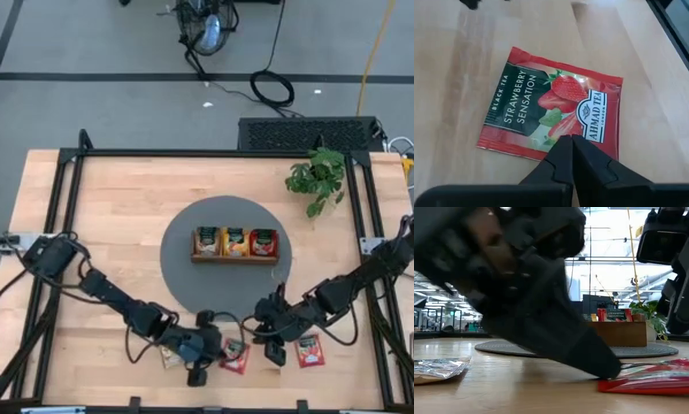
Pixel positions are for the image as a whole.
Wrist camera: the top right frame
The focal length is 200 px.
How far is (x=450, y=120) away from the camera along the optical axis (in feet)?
0.410

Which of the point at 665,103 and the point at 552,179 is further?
the point at 665,103

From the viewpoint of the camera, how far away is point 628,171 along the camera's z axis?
0.214ft

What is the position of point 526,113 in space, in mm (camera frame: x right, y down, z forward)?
(-16, 6, 127)

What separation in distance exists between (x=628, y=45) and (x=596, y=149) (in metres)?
0.144

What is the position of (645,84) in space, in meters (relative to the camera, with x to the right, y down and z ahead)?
(0.081, -0.017, 0.173)

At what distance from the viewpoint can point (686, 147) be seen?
5.82 inches

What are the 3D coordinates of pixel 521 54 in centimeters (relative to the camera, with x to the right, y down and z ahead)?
(-2.3, -3.6, 15.1)

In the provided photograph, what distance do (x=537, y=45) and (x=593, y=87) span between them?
0.202ft

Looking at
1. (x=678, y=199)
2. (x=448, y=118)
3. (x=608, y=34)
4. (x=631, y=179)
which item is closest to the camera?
(x=678, y=199)

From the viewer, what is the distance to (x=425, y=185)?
0.345 feet

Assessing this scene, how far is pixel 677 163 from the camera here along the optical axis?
14.0 centimetres

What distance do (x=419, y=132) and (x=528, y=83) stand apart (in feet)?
0.239

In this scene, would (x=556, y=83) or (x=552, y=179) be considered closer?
(x=552, y=179)

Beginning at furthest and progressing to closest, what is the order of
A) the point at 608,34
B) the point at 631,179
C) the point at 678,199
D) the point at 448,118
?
the point at 608,34 → the point at 448,118 → the point at 631,179 → the point at 678,199

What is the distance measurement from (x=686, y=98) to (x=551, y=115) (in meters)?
0.126

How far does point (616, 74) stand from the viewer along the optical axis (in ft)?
0.566

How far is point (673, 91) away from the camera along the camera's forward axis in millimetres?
175

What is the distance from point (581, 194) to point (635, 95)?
0.356 ft

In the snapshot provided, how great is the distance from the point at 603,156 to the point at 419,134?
107 mm

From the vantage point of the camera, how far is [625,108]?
15.6 centimetres

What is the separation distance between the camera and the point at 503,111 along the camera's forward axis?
0.413 feet

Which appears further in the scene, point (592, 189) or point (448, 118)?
point (448, 118)
